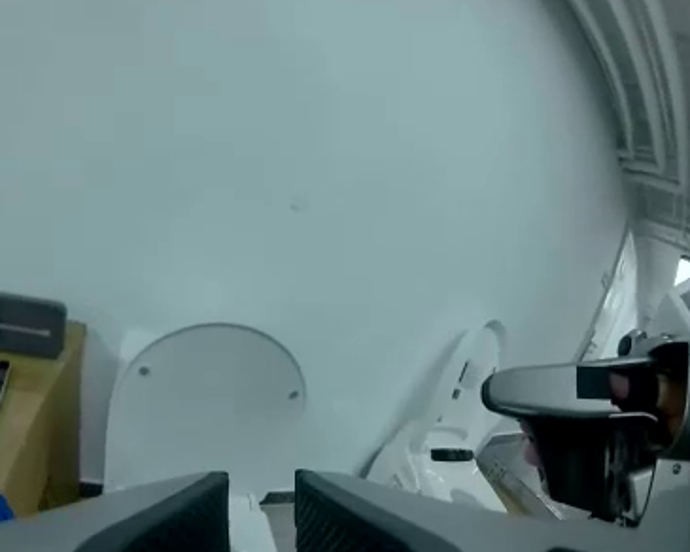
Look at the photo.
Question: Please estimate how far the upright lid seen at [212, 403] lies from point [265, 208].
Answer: Roughly 43.3 centimetres

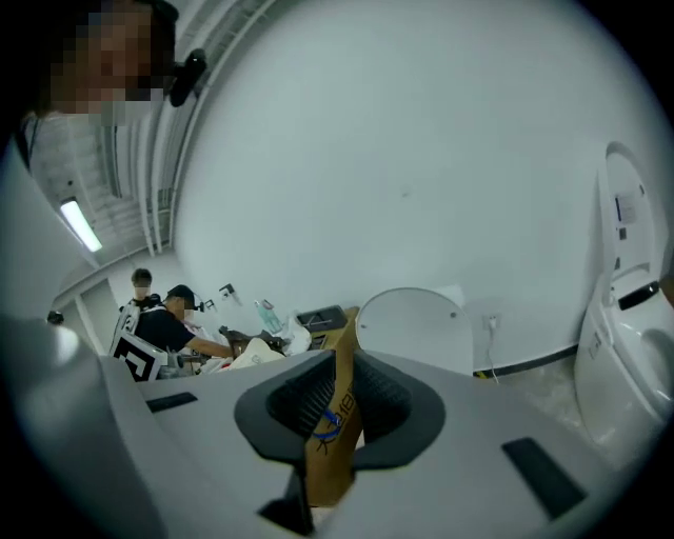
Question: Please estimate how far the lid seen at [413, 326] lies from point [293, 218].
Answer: Roughly 71.5 centimetres

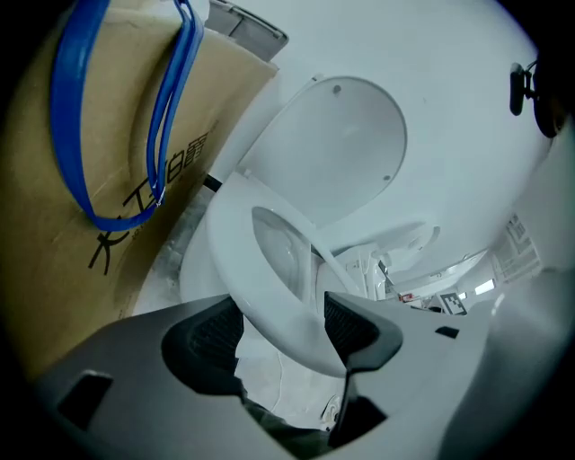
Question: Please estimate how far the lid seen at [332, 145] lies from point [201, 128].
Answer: Roughly 29.9 centimetres

